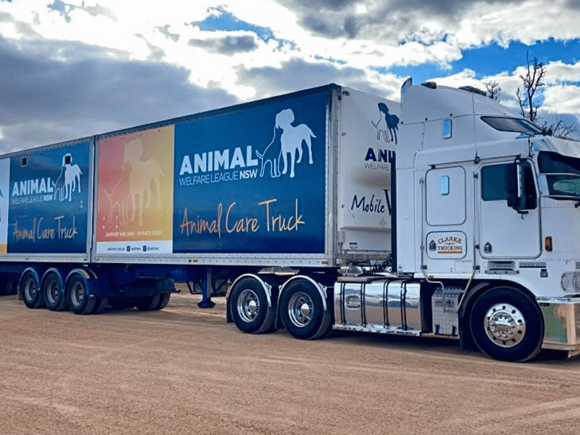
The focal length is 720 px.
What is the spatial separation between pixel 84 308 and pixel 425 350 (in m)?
9.25

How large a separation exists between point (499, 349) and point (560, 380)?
146 cm

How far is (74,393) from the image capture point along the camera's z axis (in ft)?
25.0

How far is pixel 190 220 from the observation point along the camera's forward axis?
14.6 meters

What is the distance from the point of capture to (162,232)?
50.0ft

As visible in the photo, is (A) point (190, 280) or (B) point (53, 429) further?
(A) point (190, 280)

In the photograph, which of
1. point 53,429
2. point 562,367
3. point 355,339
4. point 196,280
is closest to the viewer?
point 53,429

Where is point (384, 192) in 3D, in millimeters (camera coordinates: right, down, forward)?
(1680, -450, 12848)

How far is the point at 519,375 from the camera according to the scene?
9070 millimetres

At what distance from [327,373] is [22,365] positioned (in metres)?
4.09

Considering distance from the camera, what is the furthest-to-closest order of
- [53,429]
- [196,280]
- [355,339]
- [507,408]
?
[196,280]
[355,339]
[507,408]
[53,429]

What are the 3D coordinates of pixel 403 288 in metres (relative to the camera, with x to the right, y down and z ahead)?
(1.78, 1.11, 11.39)

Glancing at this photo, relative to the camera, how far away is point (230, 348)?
1136cm

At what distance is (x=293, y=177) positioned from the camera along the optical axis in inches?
496

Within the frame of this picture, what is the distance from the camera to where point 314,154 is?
1234 cm

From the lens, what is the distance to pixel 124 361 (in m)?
9.92

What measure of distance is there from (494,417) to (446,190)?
4.83 m

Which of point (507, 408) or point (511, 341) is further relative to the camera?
point (511, 341)

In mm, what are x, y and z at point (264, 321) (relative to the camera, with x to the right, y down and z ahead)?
(-462, 1889, 13033)

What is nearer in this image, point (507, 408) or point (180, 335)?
point (507, 408)

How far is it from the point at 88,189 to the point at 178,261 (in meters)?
4.01

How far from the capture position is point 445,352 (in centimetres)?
1124

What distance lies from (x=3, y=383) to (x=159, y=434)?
316cm
